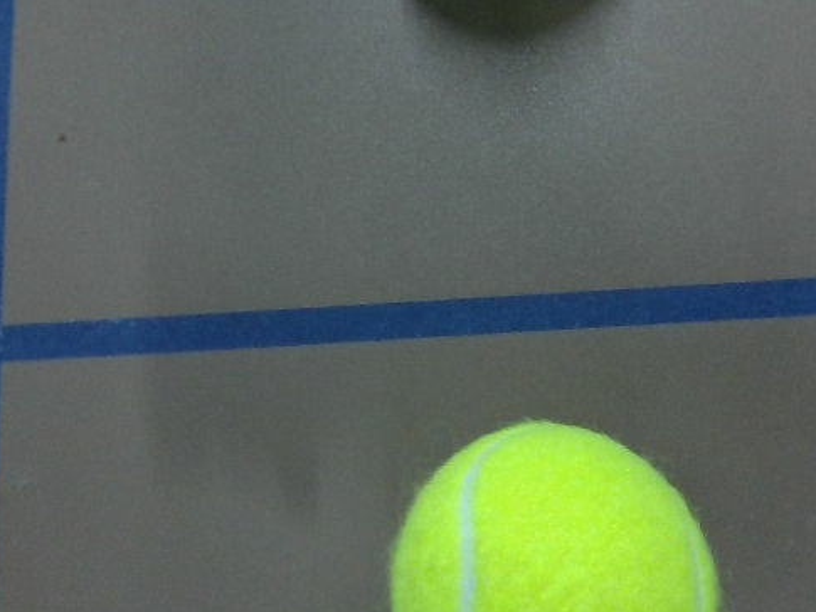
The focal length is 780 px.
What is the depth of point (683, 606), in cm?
14.9
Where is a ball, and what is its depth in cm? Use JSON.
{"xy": [544, 535], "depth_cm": 15.0}
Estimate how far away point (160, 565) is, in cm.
20.8
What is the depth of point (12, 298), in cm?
21.9
